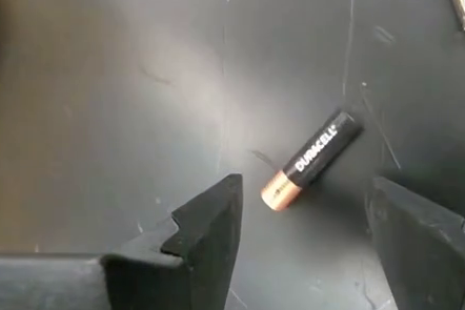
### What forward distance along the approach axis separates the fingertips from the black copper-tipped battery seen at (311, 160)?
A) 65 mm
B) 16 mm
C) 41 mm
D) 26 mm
D

